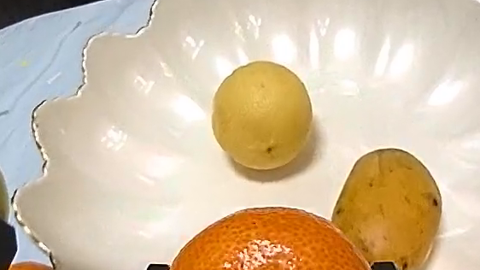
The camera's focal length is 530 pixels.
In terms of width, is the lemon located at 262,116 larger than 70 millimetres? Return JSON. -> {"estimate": false}
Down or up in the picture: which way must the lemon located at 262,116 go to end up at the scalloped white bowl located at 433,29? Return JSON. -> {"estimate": "up"}
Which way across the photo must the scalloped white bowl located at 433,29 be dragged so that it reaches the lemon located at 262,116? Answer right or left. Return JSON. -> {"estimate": "left"}
